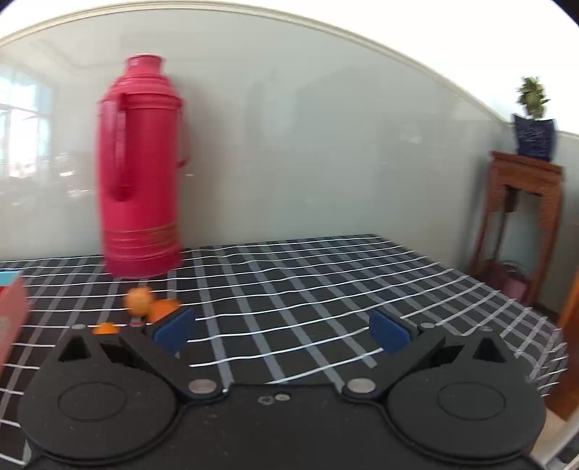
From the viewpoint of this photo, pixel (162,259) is 40.1 centimeters away.
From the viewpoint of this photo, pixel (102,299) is 30.8 centimeters away.
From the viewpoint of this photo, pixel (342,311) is 33.6 centimeters away.
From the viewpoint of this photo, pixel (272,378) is 22.1 centimeters away.
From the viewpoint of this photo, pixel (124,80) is 29.8 centimeters away.
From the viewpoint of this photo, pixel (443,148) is 74.7 centimeters away.
